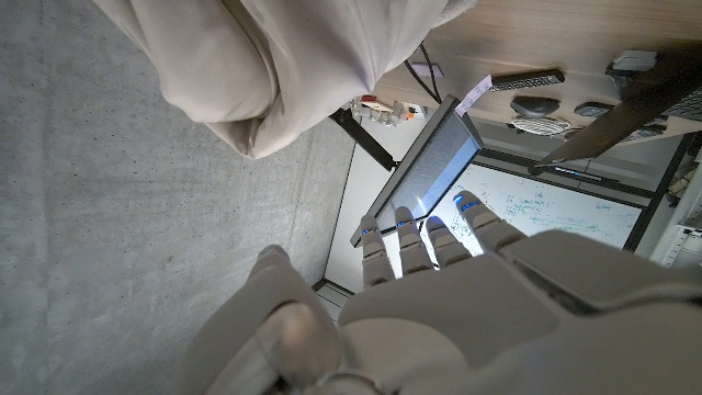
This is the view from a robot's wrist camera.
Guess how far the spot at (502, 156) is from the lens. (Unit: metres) 1.774 metres
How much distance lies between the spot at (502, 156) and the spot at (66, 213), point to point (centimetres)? 222.8 centimetres
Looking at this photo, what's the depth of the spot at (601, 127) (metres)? 0.494 metres
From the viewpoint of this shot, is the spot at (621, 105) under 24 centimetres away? No
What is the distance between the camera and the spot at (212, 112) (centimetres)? 17.2 centimetres
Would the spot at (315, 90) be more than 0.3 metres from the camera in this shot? No
